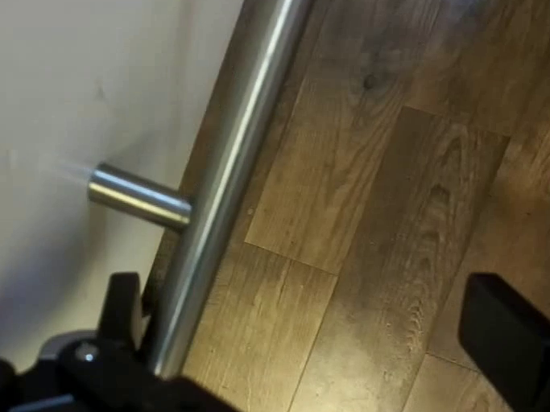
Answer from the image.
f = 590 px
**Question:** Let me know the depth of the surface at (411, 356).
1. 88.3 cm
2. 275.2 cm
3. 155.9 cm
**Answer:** 1. 88.3 cm

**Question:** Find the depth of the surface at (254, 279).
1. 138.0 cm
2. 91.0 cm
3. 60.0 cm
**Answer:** 2. 91.0 cm

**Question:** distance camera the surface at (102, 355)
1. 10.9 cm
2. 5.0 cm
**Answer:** 1. 10.9 cm

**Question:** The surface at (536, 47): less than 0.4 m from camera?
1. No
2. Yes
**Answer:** 1. No

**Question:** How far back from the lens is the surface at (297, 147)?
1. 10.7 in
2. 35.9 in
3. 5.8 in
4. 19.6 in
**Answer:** 2. 35.9 in

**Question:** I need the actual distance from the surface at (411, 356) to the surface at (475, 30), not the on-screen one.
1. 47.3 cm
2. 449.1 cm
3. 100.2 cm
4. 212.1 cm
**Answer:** 1. 47.3 cm

